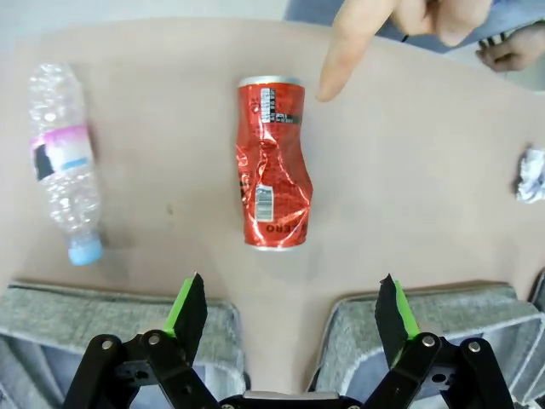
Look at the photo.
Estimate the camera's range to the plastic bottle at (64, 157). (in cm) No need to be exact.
19
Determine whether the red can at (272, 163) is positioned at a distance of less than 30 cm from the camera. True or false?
True.
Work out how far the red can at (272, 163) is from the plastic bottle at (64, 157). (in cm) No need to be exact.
16
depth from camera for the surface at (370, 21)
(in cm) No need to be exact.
11
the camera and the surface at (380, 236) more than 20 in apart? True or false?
False.
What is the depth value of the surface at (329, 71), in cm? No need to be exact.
14
